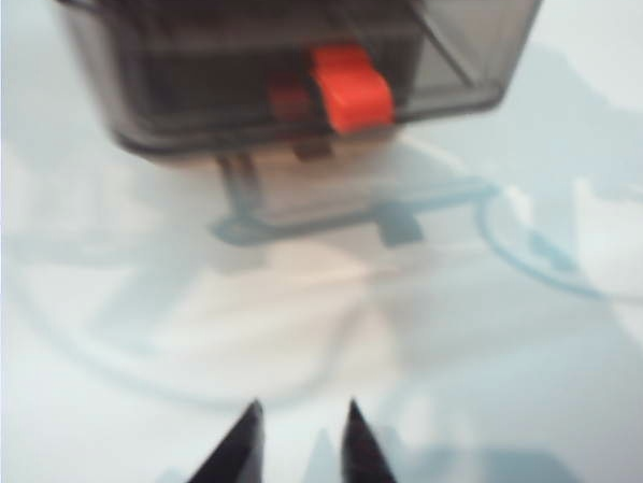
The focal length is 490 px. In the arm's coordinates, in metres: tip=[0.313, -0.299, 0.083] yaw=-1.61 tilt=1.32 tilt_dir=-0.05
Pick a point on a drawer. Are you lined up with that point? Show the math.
Drawer: at (312, 64)
Spot straight below the gripper: below the image
Gap right in the image ≈ -0.007 m
Gap up in the image ≈ 0.094 m
Image right, in the arm's axes = (cos(yaw), sin(yaw)) = (cos(-1.61), sin(-1.61)) = (-0.039, -0.999)
Image up, in the arm's axes = (-sin(yaw), cos(yaw)) = (0.999, -0.039)
Move = gap right * image right + gap up * image up = -0.007 * (-0.039, -0.999) + 0.094 * (0.999, -0.039) = (0.094, 0.003) m
Target = tip + move = (0.313, -0.299) + (0.094, 0.003) = (0.407, -0.296) m
Distance to move = sqrt(0.094^2 + 0.003^2) = 0.094 m
Lined up (within 0.02 m)? 0.094 >= 0.02, so no
